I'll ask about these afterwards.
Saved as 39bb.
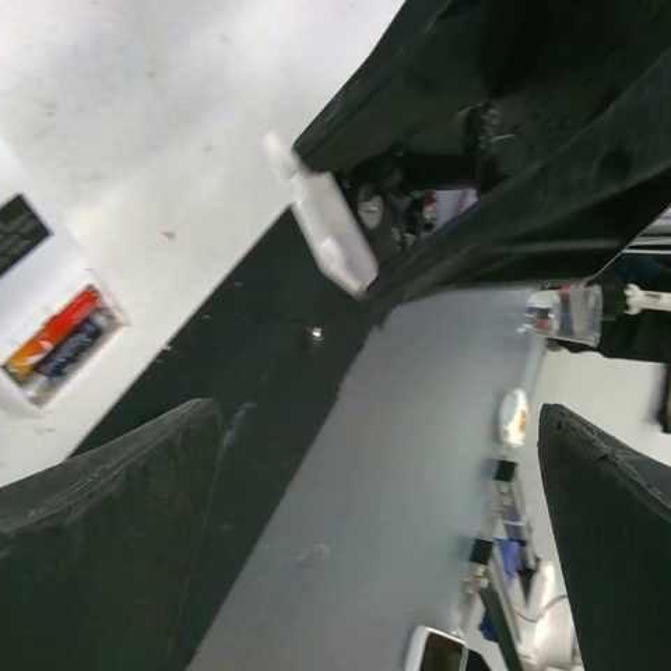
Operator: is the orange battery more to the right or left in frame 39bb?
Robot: Left
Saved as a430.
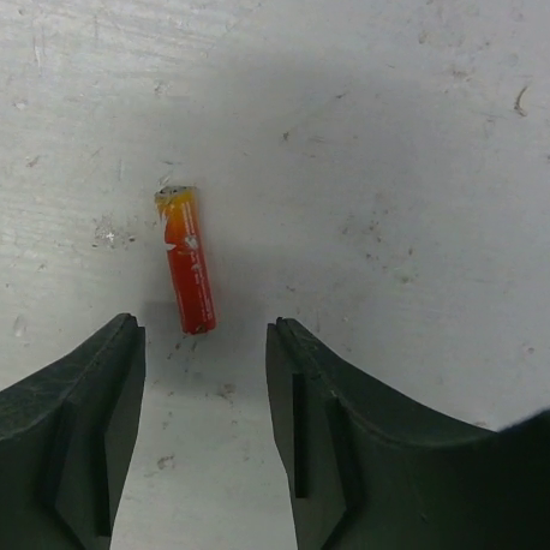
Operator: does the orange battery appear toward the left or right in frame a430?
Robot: Left
